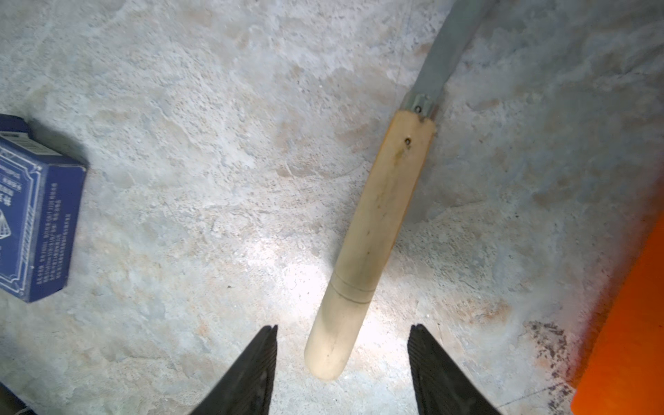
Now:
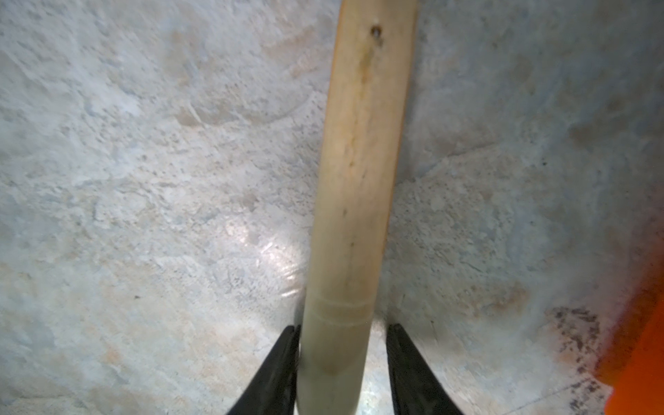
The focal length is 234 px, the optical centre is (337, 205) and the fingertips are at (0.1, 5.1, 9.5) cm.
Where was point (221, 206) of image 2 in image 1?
[297, 228]
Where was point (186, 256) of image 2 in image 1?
[268, 260]
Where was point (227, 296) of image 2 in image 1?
[292, 291]
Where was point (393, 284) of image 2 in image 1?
[410, 292]
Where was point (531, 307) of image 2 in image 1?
[512, 319]
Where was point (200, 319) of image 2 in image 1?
[270, 307]
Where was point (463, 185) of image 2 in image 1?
[461, 226]
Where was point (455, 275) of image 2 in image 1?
[455, 290]
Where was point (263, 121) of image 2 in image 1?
[330, 177]
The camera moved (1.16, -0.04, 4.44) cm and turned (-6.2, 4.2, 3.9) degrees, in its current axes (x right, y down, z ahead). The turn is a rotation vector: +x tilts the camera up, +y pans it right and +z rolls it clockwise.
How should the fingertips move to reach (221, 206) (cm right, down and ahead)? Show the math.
Same point in image 1: (297, 228)
Lens distortion: small
Corrected for the turn = (297, 228) rotated by (6.2, -4.2, -3.9) degrees = (280, 206)
Disparity in x = 280 - 221 = 59 px
Pixels from centre = 280 - 337 = -57 px
Depth = (focal length × move right - pixels from centre × move ahead) / disparity = (234 × 1.16 - (-57) × 4.44) / 59 = (271.44 - (-253.08)) / 59 = 524.52 / 59 = 8.9 cm
Right of the camera = (x - centre x) × depth / focal length = (221 - 337) × 8.9 / 234 = -4.4 cm
Down from the camera = (y - centre y) × depth / focal length = (206 - 205) × 8.9 / 234 = 0.0 cm
From the fingertips = (right, down, depth) - fingertips = (-4.4, 0.0, 8.9) - (0.1, 5.1, 9.5) = (-4.5, -5.1, -0.6) cm
Is that point where the fingertips would close? no
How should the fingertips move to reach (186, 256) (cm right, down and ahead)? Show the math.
Same point in image 1: (268, 260)
Lens distortion: small
Corrected for the turn = (268, 260) rotated by (6.2, -4.2, -3.9) degrees = (254, 240)
Disparity in x = 254 - 186 = 68 px
Pixels from centre = 254 - 337 = -83 px
Depth = (focal length × move right - pixels from centre × move ahead) / disparity = (234 × 1.16 - (-83) × 4.44) / 68 = (271.44 - (-368.52)) / 68 = 639.96 / 68 = 9.4 cm
Right of the camera ≈ -6.1 cm
Down from the camera ≈ 1.9 cm
From the fingertips = (right, down, depth) - fingertips = (-6.1, 1.9, 9.4) - (0.1, 5.1, 9.5) = (-6.2, -3.2, -0.1) cm
Is that point where the fingertips would close? no
